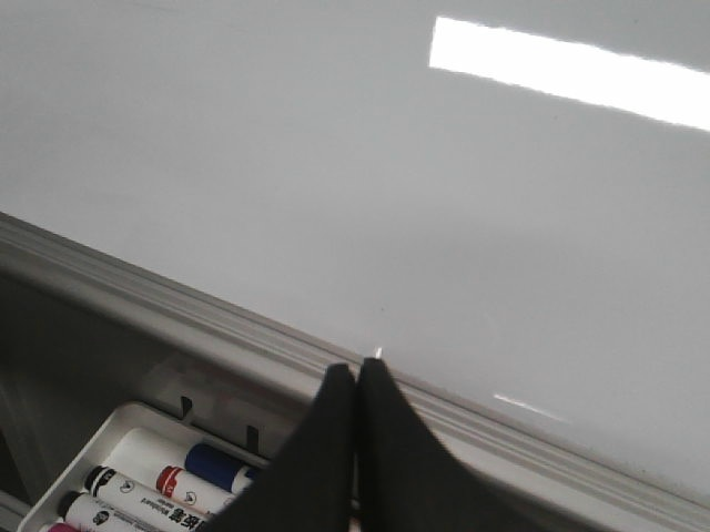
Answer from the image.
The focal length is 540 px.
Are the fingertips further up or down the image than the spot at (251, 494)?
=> Up.
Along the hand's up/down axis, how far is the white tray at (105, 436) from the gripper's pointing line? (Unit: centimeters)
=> Down by 12.0 cm.
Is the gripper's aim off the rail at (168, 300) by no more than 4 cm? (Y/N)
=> N.
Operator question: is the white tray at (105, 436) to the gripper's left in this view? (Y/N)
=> Y.
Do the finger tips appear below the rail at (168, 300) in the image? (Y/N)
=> Y.
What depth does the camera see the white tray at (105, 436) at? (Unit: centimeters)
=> 28.9 cm.
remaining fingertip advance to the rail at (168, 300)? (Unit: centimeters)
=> 7.9 cm.
